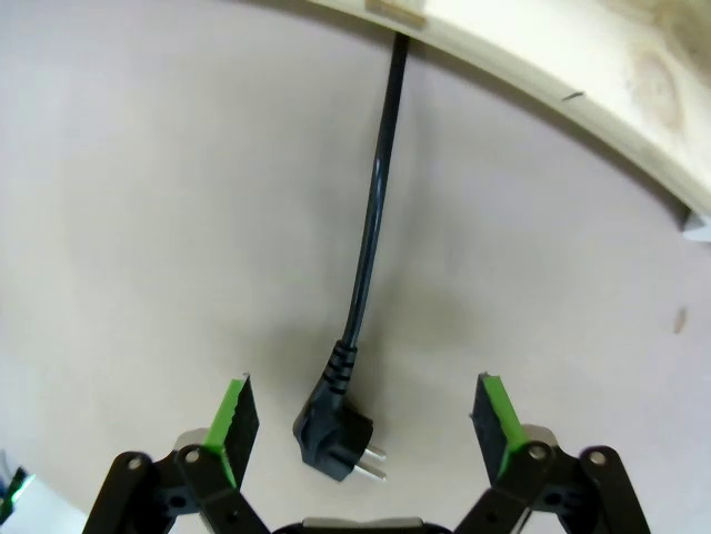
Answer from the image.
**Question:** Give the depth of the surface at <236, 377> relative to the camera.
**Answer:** The range from the camera to the surface at <236, 377> is 8.1 inches.

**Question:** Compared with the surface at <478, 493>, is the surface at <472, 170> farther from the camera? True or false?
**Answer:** False.

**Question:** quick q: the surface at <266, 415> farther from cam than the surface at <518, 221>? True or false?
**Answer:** True.

